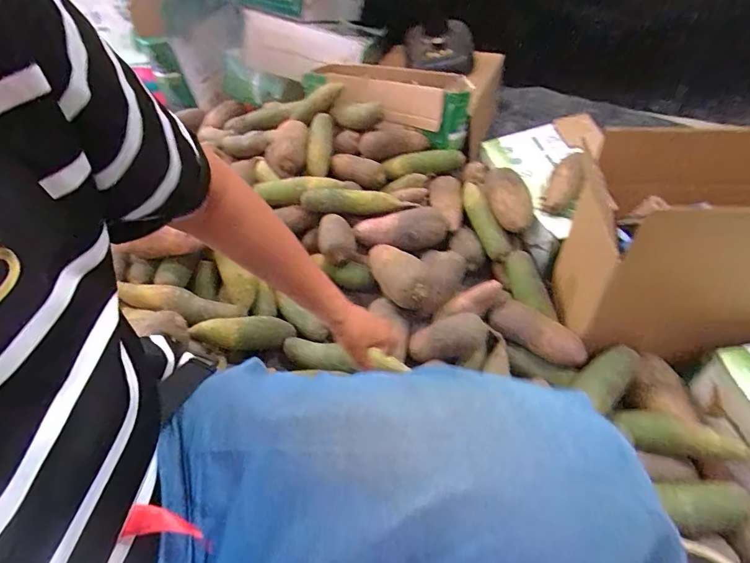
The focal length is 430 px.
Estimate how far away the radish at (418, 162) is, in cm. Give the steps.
Opposite edges: (383, 167), (465, 159)
Real size ≈ 19.5 cm
Apparent size = √((465 - 383)² + (167 - 159)²) = 82 px
Depth = focal length × real size / apparent size = 430 × 19.5 / 82 = 102.3 cm
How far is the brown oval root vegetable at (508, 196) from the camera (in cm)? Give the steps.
Opposite edges: (494, 168), (523, 232)
Real size ≈ 14.1 cm
Apparent size = √((523 - 494)² + (232 - 168)²) = 70 px
Depth = focal length × real size / apparent size = 430 × 14.1 / 70 = 86.6 cm
